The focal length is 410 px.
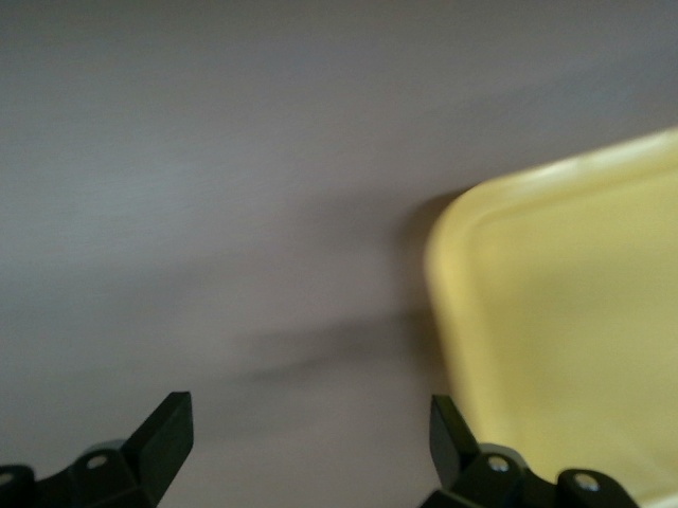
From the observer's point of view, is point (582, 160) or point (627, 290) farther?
point (627, 290)

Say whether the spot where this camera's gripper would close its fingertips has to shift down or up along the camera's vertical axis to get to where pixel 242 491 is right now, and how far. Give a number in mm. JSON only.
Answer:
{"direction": "down", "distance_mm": 84}

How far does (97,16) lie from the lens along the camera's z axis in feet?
0.687

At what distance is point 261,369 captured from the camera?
23.6 centimetres

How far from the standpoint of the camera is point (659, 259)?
231 millimetres

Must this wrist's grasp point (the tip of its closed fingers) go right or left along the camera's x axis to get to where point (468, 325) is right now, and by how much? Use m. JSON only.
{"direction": "right", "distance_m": 0.082}

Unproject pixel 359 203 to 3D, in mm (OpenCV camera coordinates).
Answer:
(10, -28, 224)

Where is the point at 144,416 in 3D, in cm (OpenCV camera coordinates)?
(-11.6, 9.5, 23.9)

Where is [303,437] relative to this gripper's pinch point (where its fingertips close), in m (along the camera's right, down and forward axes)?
(-0.012, 0.048, 0.079)

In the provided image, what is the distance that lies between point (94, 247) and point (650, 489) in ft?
1.183

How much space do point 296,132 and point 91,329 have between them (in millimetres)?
160

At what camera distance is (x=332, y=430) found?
9.53 inches

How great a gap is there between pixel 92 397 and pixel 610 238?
1.021 feet

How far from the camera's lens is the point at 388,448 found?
9.62 inches

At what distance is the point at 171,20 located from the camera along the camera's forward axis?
0.210 m

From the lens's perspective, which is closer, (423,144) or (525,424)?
(423,144)

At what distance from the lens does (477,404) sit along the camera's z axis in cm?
21.7

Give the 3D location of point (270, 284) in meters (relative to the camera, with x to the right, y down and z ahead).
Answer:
(-0.040, 0.016, 0.230)

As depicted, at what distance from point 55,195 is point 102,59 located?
77mm

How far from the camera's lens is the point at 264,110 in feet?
0.713

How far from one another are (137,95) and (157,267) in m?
0.092

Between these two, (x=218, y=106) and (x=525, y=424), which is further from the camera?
(x=525, y=424)

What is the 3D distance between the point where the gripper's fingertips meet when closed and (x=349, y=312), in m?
0.075

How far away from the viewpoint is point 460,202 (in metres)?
0.196

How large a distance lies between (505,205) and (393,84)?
0.087 meters
